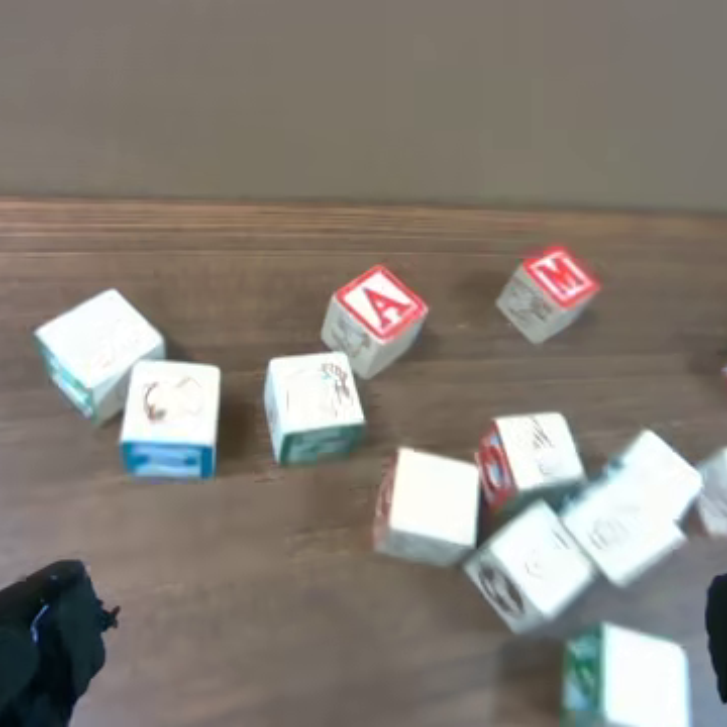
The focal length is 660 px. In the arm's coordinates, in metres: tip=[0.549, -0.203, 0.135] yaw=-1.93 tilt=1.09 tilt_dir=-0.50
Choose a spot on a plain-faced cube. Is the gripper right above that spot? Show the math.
Plain-faced cube: pixel (314, 400)
Going straight down, the gripper lands at: (292, 718)
Offset right in the picture: about -0.007 m (measured parallel to the ground, though from here the point appears right of the landing spot)
Offset up in the picture: about 0.100 m
Picture right, in the arm's axes = (cos(yaw), sin(yaw)) = (cos(-1.93), sin(-1.93)) = (-0.352, -0.936)
Picture up, in the arm's axes = (-sin(yaw), cos(yaw)) = (0.936, -0.352)
Move = offset right * picture right + offset up * picture up = -0.007 * (-0.352, -0.936) + 0.100 * (0.936, -0.352) = (0.096, -0.029) m
Goal = tip + move = (0.549, -0.203) + (0.096, -0.029) = (0.645, -0.232) m
Length of the move = sqrt(0.096^2 + (-0.029)^2) = 0.100 m
Lined up (within 0.02 m)? 0.100 >= 0.02, so no
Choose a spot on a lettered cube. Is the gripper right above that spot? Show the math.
Lettered cube: pixel (376, 314)
Going straight down, the gripper lands at: (292, 718)
Offset right in the picture: about 0.015 m
Offset up in the picture: about 0.145 m
Picture right, in the arm's axes = (cos(yaw), sin(yaw)) = (cos(-1.93), sin(-1.93)) = (-0.352, -0.936)
Picture up, in the arm's axes = (-sin(yaw), cos(yaw)) = (0.936, -0.352)
Move = offset right * picture right + offset up * picture up = 0.015 * (-0.352, -0.936) + 0.145 * (0.936, -0.352) = (0.130, -0.065) m
Goal = tip + move = (0.549, -0.203) + (0.130, -0.065) = (0.679, -0.268) m
Length of the move = sqrt(0.130^2 + (-0.065)^2) = 0.145 m
Lined up (within 0.02 m)? 0.145 >= 0.02, so no
